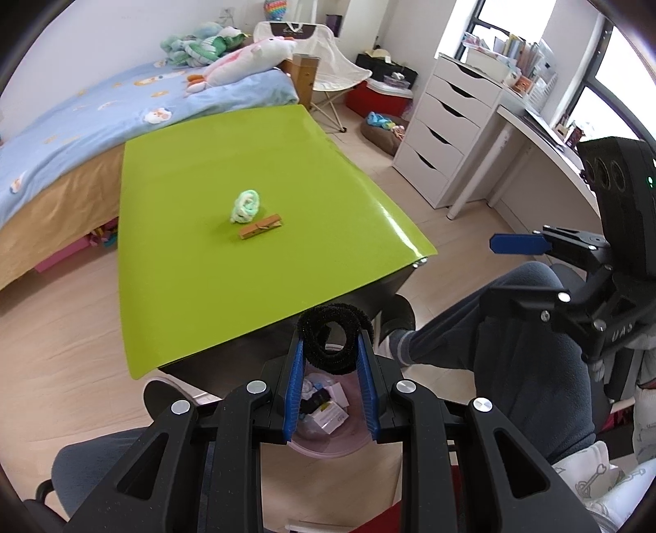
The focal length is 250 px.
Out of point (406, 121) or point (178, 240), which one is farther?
point (406, 121)

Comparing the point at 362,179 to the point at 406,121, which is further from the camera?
the point at 406,121

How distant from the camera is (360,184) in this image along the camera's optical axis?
0.45 metres

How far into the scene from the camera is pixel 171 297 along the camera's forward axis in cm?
25.9

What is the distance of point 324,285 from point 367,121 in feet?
4.73

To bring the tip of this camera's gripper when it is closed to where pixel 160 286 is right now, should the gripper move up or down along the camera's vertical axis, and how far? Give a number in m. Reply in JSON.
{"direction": "up", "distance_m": 0.024}

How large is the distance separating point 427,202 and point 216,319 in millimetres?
1134

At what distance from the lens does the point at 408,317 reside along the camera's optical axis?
2.259ft

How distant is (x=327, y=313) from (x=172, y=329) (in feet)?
0.71

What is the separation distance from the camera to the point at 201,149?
42.3cm

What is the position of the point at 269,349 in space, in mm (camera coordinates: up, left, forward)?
(-107, 92, 360)

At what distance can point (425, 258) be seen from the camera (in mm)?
379

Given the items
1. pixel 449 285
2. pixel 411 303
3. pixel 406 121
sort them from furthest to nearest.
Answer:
1. pixel 406 121
2. pixel 449 285
3. pixel 411 303

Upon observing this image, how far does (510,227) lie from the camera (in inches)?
49.22

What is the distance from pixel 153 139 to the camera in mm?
422

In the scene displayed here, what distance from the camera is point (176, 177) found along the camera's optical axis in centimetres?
36.6

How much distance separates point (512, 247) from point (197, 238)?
1.206 feet

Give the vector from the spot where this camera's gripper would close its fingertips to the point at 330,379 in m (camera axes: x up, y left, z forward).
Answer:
(-0.214, 0.002, 0.456)

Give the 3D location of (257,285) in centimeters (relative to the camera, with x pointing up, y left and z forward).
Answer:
(-0.9, 8.7, 29.2)

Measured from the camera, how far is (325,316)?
0.398 feet

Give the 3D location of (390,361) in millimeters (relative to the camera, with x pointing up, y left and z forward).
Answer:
(-34, -24, 96)

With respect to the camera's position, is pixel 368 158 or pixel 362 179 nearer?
pixel 362 179

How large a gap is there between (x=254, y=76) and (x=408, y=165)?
0.86 meters

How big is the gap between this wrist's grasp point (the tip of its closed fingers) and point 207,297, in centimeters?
20.1

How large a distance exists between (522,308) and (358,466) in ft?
1.99

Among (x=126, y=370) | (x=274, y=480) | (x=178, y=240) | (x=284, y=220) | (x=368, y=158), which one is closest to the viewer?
(x=178, y=240)

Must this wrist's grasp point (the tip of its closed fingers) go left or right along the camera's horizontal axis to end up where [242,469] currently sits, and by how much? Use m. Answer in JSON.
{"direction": "left", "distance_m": 0.021}
